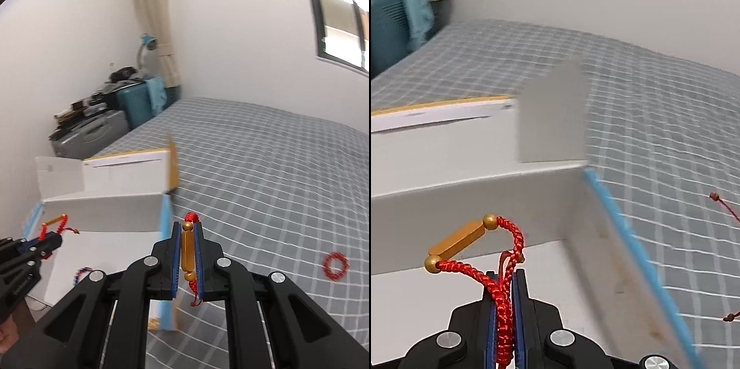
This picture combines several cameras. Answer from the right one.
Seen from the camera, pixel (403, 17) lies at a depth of 81.5 cm.
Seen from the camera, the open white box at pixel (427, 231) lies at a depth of 27.5 cm.
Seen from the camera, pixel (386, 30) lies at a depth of 76.5 cm.
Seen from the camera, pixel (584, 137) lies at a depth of 30.1 cm.
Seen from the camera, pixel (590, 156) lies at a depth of 54.7 cm.
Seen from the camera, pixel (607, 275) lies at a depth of 28.1 cm.
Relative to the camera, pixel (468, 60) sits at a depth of 85.8 cm.
